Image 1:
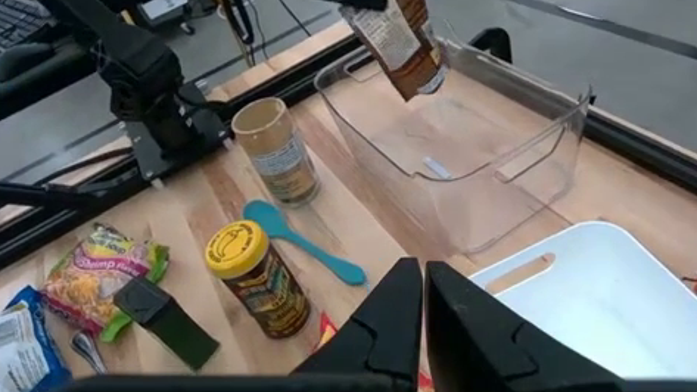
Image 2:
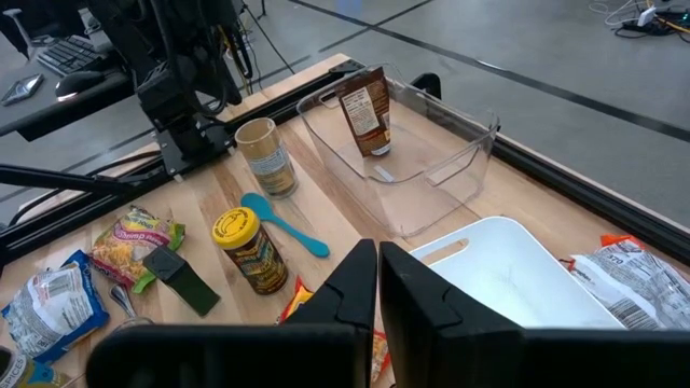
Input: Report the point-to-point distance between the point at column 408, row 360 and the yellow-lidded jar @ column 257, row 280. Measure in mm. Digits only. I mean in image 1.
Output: 327
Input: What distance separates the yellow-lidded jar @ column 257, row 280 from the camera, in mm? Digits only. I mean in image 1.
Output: 376
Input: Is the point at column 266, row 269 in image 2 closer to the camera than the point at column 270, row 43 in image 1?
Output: Yes
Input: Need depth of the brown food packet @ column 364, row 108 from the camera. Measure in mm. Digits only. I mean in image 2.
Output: 524
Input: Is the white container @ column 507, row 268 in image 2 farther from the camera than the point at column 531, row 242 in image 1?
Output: No
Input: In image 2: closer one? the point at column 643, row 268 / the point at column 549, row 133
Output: point at column 643, row 268
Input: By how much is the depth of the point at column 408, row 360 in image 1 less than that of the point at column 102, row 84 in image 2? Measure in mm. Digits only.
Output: 872
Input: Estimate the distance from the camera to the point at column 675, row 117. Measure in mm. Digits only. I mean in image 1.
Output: 1735
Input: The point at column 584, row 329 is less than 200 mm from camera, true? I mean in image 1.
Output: No
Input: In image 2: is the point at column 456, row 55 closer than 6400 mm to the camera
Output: Yes
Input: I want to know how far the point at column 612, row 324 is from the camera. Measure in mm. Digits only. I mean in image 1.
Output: 345
